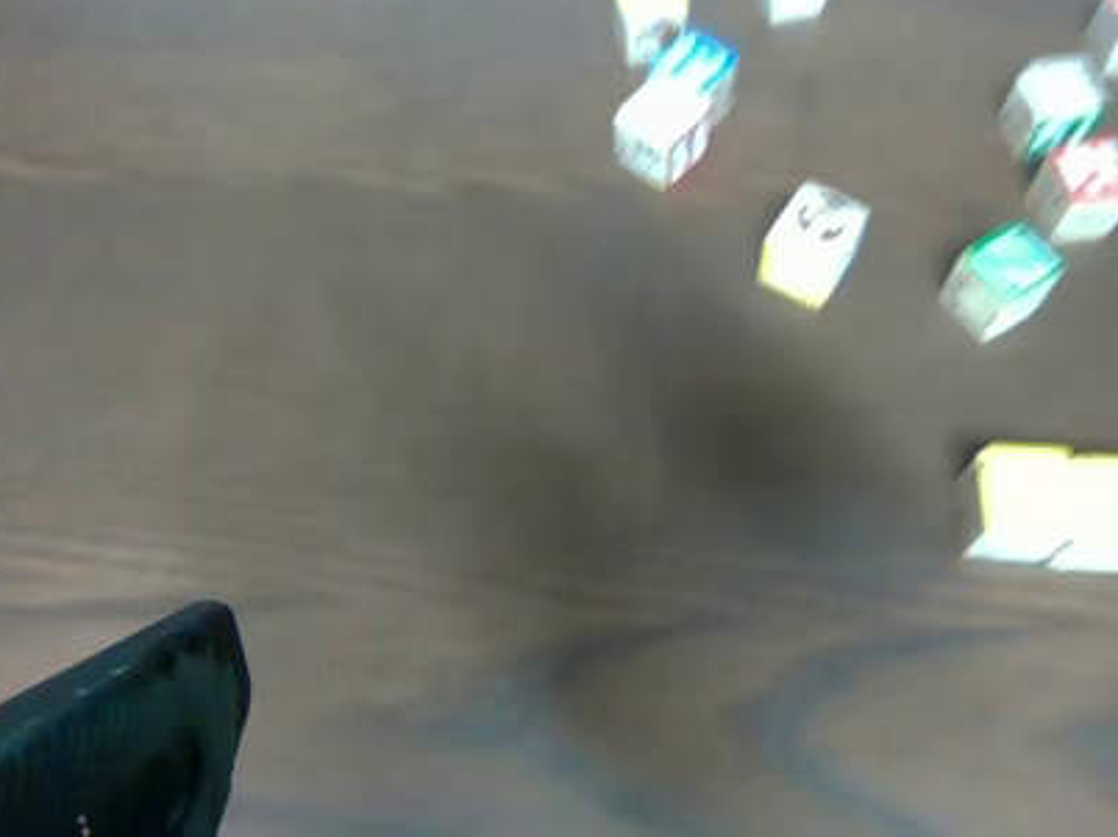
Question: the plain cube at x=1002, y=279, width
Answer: 1.8 inches, roughly.

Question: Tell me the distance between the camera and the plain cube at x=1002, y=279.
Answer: Its depth is about 13.7 inches.

